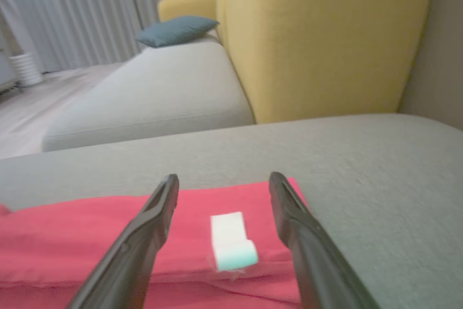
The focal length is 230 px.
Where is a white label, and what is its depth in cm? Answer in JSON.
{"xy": [231, 240], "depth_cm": 16.5}
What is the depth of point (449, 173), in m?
0.23
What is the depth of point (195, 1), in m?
2.32
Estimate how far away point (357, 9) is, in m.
0.37
